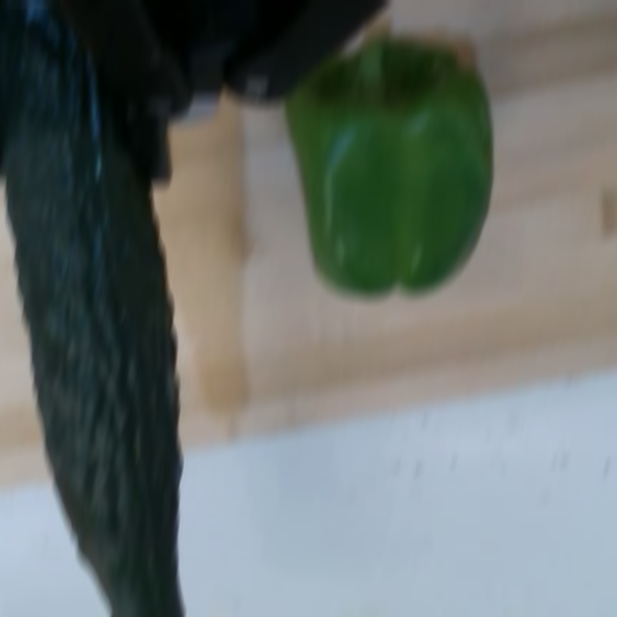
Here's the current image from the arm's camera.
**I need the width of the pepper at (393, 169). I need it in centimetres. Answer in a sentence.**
A grasp on the pepper at (393, 169) requires a jaw opening of about 6.3 centimetres.

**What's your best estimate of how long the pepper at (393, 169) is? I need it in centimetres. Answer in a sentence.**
The estimated length of the pepper at (393, 169) is 9.0 centimetres.

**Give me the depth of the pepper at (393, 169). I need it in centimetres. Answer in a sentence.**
Relative to the camera, the pepper at (393, 169) sits at a depth of 28.0 centimetres.

